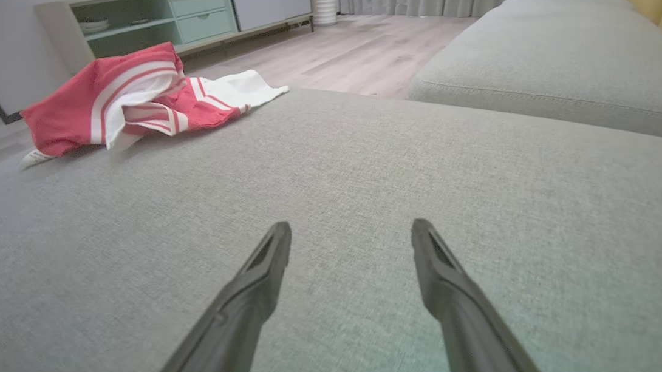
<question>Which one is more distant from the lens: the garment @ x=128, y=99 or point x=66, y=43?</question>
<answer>Point x=66, y=43</answer>
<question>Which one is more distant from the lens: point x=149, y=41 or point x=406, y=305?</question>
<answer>Point x=149, y=41</answer>
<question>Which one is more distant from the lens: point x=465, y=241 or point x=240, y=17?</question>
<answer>Point x=240, y=17</answer>
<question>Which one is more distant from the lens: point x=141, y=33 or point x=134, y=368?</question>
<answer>Point x=141, y=33</answer>
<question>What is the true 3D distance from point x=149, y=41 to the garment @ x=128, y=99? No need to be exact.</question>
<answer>207 centimeters</answer>
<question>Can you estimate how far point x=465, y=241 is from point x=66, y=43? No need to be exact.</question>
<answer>231 centimeters</answer>
